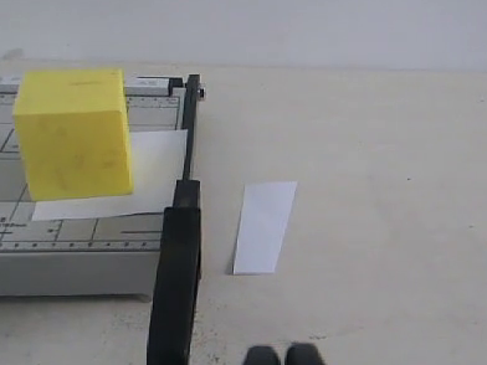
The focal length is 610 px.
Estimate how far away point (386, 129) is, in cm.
55.9
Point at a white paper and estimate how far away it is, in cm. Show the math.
Position in the image: (267, 200)
Edge pixels: (240, 223), (284, 231)
Span in pixels = sqrt((284 - 240)^2 + (231 - 223)^2) = 45 px
Actual span: about 3.2 cm
Depth = focal length * actual span / span in pixels = 610 * 3.2 / 45 = 43.4 cm
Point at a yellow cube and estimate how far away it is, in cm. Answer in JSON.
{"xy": [71, 114], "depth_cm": 35.2}
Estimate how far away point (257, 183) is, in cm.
47.9
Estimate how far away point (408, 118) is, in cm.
57.9
